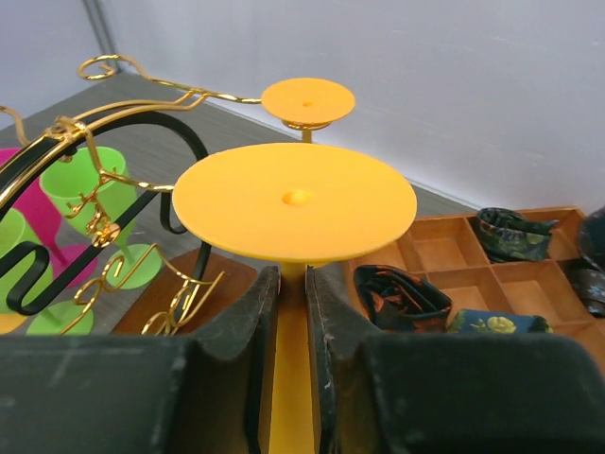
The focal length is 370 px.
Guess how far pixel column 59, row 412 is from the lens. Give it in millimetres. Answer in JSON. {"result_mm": 30}
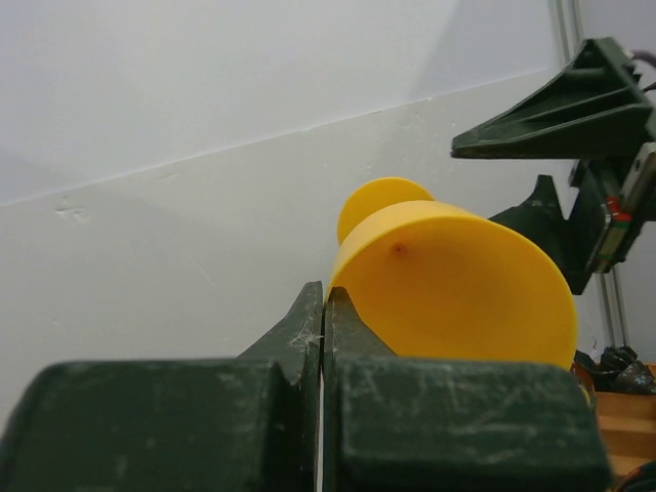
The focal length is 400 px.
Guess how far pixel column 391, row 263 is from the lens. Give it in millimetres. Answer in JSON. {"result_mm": 175}
